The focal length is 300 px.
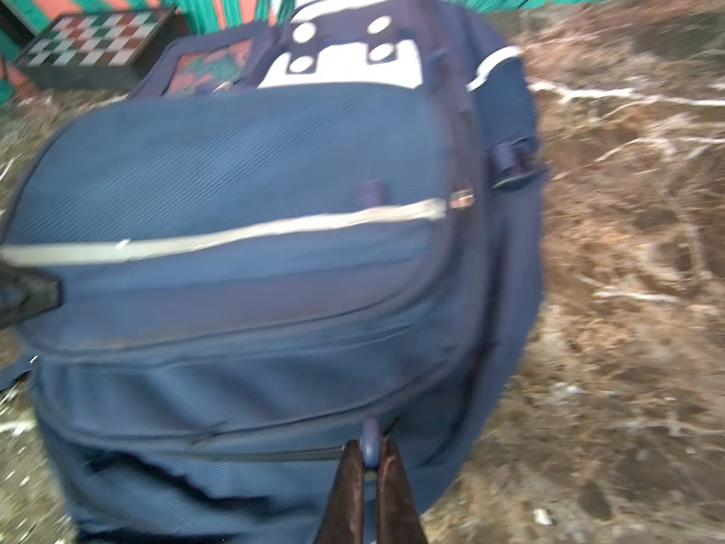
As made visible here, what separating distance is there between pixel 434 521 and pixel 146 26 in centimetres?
64.6

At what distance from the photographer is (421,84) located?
0.229 m

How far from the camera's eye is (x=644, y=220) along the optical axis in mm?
229

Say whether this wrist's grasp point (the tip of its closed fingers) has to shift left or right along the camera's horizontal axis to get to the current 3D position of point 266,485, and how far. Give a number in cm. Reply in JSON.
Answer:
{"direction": "left", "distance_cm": 4.9}

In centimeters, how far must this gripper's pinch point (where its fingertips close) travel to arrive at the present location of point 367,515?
3.1

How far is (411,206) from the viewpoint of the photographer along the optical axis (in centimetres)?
15.4

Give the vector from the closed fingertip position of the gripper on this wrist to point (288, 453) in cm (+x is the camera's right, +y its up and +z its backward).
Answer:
(-3.7, -2.7, -4.8)

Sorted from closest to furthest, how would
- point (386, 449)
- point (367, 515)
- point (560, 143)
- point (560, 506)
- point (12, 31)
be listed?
point (386, 449), point (367, 515), point (560, 506), point (560, 143), point (12, 31)

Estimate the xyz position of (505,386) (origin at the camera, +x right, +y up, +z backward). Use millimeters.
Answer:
(89, -67, -188)

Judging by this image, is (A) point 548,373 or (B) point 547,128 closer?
(A) point 548,373

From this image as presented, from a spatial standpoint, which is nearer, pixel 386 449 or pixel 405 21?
pixel 386 449

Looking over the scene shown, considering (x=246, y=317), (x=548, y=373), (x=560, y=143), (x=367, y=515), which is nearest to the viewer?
(x=367, y=515)

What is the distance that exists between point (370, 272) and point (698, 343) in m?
0.218

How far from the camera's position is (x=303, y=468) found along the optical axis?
0.147 m

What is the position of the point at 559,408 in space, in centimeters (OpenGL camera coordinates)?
(12.3, -8.0, -18.7)

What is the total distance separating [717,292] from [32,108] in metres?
0.851

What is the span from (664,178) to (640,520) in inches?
9.03

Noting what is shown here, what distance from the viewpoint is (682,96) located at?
0.271 metres

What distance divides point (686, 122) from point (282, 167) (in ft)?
1.115

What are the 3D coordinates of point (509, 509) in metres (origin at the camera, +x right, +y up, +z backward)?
(0.084, -0.127, -0.170)

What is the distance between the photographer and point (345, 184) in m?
0.157

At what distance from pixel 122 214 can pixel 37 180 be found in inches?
2.11

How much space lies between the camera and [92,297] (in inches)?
5.97

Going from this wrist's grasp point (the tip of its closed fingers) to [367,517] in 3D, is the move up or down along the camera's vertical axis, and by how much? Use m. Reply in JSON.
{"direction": "down", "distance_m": 0.029}

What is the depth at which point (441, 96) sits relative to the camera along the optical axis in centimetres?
22.7

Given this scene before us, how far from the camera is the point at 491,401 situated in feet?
0.590

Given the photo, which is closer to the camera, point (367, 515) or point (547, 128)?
point (367, 515)
